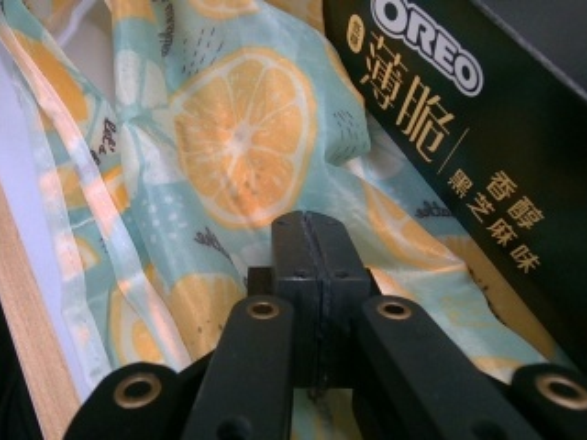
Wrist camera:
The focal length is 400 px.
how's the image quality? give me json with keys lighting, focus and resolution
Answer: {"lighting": "adequate, with darker corners", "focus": "slightly soft", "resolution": "low"}
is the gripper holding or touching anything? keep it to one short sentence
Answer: the jaws look closed with nothing clearly held between them, and it's hard to tell if they're touching the printed material below.
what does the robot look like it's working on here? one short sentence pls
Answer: it seems to be handling or moving the thin citrus-print material next to the oreo box, though the exact task isn't clear.
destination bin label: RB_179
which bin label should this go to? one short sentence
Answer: it should go to the bin labelled RB_179.
Distance of the cloth seen at (248, 138) from camera < 0.05 m? Yes or no?
Answer: no
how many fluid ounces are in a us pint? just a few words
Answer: 16 us fluid ounces
What's the range from the camera to the box seen at (521, 138) (meters)? A rough figure will do. Number only.
Answer: 0.09
Roughly how far is the cloth seen at (248, 138) from the box seen at (521, 138) in the actual scene (meters)? A rough figure will do. Number only.
Answer: 0.06
